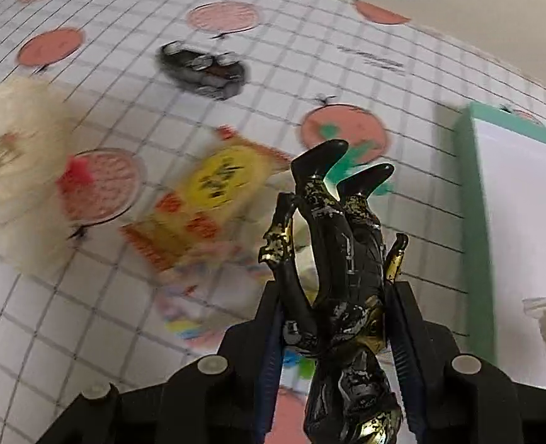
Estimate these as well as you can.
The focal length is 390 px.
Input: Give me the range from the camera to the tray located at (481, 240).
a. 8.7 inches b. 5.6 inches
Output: a
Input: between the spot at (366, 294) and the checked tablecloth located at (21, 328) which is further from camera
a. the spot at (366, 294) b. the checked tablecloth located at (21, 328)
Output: b
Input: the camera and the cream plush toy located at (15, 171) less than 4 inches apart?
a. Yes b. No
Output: b
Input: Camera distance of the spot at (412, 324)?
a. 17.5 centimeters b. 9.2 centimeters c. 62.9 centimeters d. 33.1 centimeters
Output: b
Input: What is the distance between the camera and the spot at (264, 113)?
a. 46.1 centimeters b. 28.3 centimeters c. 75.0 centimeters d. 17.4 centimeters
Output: b
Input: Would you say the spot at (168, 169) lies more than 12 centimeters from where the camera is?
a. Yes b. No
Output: a
